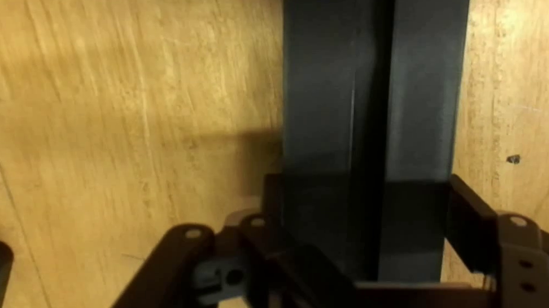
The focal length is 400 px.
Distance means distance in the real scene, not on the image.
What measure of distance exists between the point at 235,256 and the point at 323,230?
1.84 inches

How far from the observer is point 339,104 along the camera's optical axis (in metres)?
0.137

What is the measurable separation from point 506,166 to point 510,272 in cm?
10.2

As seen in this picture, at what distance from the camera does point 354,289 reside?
0.085m

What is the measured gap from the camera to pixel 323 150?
0.142 m

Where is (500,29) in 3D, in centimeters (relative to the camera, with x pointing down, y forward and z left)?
(-5.0, 15.7, -9.1)

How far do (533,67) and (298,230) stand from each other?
0.117m

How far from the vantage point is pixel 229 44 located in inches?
6.41

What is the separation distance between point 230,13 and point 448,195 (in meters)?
0.110

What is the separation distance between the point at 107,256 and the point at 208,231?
0.349 feet

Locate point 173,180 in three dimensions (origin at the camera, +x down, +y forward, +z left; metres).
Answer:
(0.012, 0.184, 0.046)

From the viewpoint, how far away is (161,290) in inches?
3.61

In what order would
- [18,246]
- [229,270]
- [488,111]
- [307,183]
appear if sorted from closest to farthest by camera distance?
1. [229,270]
2. [307,183]
3. [488,111]
4. [18,246]

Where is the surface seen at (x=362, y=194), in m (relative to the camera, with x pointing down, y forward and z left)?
(0.016, 0.158, -0.035)

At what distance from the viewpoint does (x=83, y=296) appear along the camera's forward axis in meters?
0.206

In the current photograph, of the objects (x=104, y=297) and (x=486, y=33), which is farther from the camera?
(x=104, y=297)

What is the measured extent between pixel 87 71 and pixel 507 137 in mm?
182

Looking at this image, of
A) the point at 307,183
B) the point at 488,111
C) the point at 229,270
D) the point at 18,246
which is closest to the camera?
the point at 229,270

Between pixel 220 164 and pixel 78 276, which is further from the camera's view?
pixel 78 276

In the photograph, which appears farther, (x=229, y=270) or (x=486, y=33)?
(x=486, y=33)

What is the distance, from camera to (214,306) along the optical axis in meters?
0.120

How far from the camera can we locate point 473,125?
17.0 cm

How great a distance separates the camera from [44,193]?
18.8cm
